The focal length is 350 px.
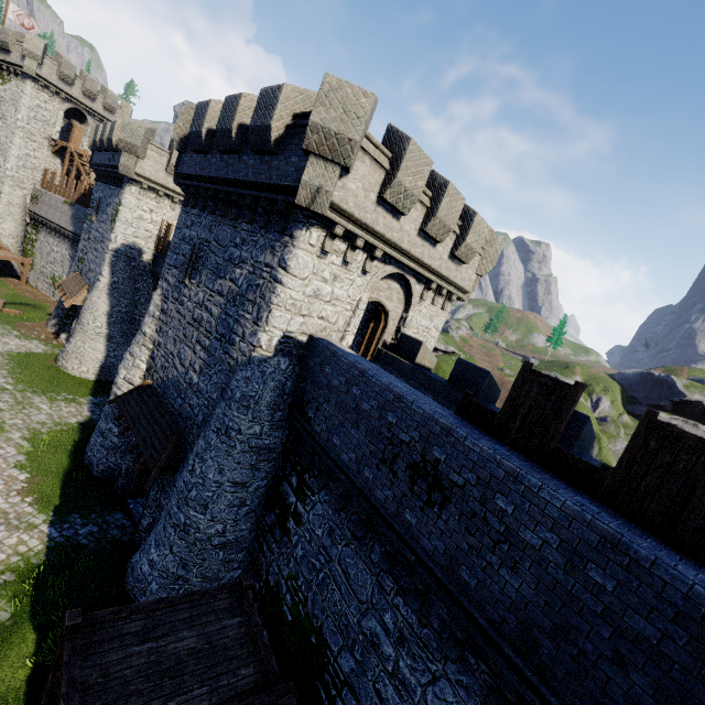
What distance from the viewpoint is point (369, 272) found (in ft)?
40.5

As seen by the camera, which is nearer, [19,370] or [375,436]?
[375,436]

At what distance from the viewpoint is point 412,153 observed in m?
10.5

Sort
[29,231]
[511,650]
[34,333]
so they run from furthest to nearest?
[29,231] → [34,333] → [511,650]

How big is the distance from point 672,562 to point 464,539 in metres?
2.87

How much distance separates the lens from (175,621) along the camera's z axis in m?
8.38

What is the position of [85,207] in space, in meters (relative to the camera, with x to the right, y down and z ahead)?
(-26.17, -14.19, 34.53)

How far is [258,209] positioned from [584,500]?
11795 millimetres

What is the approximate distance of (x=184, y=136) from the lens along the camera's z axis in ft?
50.9

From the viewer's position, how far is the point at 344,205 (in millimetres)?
10133

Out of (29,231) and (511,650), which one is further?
(29,231)

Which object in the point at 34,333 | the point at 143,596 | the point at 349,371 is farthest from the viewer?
the point at 34,333

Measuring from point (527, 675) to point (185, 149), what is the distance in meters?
19.9

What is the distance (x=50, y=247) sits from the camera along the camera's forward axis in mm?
37031

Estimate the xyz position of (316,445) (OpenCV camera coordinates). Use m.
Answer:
(-1.06, 2.76, 10.46)

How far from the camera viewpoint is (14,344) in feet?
83.7

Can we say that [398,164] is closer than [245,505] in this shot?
Yes

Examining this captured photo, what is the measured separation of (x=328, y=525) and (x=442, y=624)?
12.8 feet

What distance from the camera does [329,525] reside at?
9.88 m

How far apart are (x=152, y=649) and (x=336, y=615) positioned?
4179 millimetres

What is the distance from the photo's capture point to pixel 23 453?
1617 centimetres

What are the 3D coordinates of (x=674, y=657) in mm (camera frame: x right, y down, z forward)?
(3810, 3601, 4168)

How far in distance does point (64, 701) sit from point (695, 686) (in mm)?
9713
